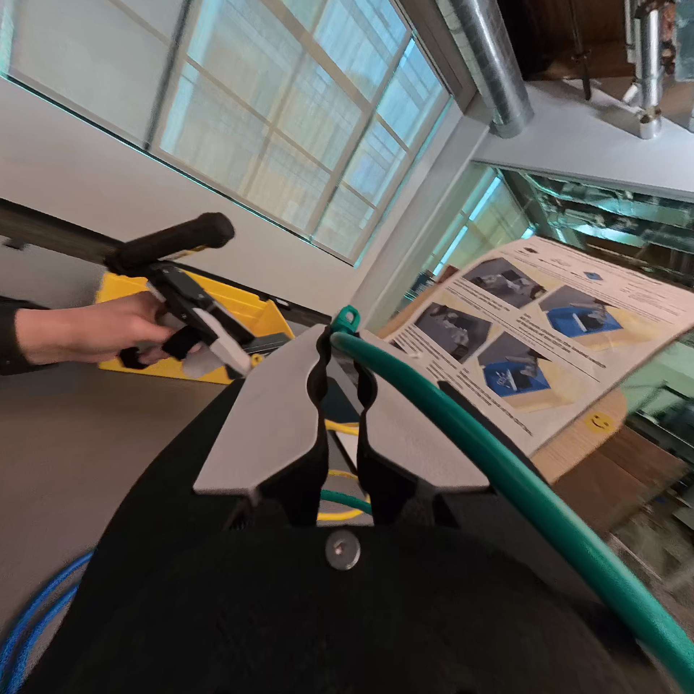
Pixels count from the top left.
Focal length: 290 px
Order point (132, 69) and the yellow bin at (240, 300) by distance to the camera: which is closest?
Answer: the yellow bin at (240, 300)
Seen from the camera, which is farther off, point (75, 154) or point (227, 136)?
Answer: point (227, 136)
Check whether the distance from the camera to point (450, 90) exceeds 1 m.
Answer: yes
